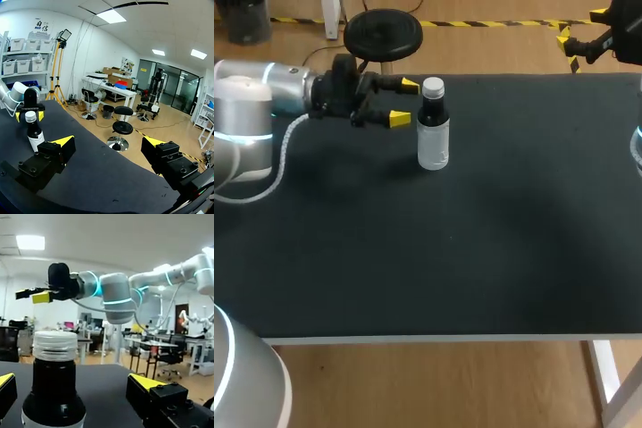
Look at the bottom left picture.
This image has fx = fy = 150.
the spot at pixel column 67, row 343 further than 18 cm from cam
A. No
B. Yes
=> A
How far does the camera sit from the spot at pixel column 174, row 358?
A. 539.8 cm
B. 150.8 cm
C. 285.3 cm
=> C
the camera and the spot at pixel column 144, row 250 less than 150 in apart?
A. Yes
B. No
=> A
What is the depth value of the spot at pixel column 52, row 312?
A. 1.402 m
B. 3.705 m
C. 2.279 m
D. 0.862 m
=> B
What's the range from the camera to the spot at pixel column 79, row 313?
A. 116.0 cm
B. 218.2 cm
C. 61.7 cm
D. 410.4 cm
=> D
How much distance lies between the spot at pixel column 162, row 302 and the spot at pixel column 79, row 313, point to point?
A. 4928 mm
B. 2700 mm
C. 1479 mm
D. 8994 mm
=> B
